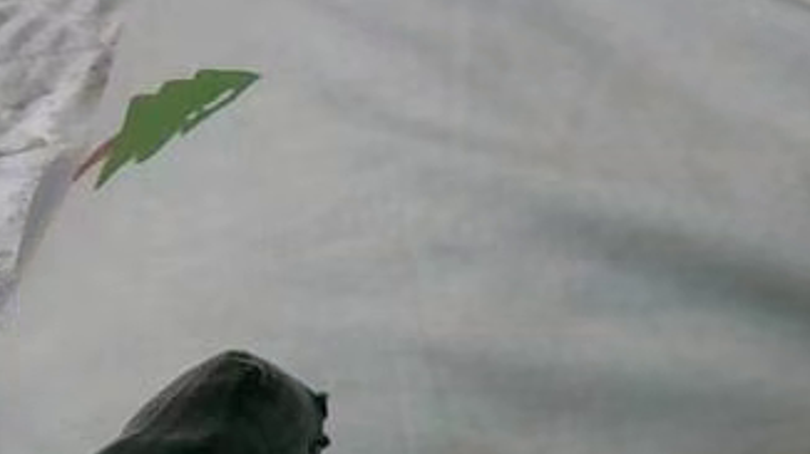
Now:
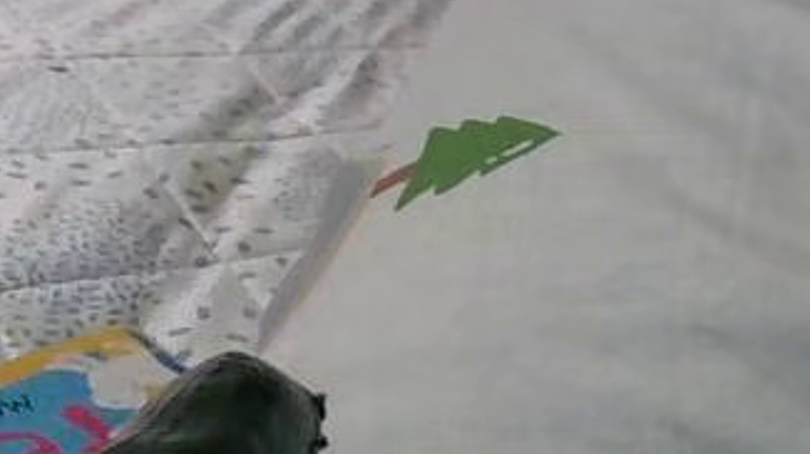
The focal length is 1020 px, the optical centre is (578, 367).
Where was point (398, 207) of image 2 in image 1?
[99, 185]
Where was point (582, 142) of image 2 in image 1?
[286, 81]
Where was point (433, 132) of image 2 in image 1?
[133, 101]
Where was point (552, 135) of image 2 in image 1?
[254, 79]
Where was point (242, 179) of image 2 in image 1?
out of view
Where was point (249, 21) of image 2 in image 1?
out of view
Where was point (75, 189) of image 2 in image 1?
out of view
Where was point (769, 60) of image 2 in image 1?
out of view
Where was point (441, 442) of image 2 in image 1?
hidden
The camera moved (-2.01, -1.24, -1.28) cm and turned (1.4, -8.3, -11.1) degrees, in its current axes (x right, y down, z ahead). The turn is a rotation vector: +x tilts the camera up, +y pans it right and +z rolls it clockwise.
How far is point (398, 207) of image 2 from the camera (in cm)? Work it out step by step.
Match in image 1: (99, 185)
Lens distortion: small
With the camera's turn undone = (99, 185) rotated by (-1.4, 8.3, 11.1) degrees = (308, 149)
Parallax in x = 308 - 398 = -90 px
Pixels from centre = 308 - 578 = -270 px
Depth = (focal length * move right - pixels from centre * move ahead) / parallax = (1020 * (-2.01) - (-270) * (-1.28)) / (-90) = (-2050.2 - 345.6) / (-90) = -2395.8 / (-90) = 26.6 cm
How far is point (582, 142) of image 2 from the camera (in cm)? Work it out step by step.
Match in image 1: (286, 81)
Lens distortion: small
With the camera's turn undone = (286, 81) rotated by (-1.4, 8.3, 11.1) degrees = (497, 80)
Parallax in x = 497 - 582 = -85 px
Pixels from centre = 497 - 578 = -81 px
Depth = (focal length * move right - pixels from centre * move ahead) / parallax = (1020 * (-2.01) - (-81) * (-1.28)) / (-85) = (-2050.2 - 103.68) / (-85) = -2153.88 / (-85) = 25.3 cm
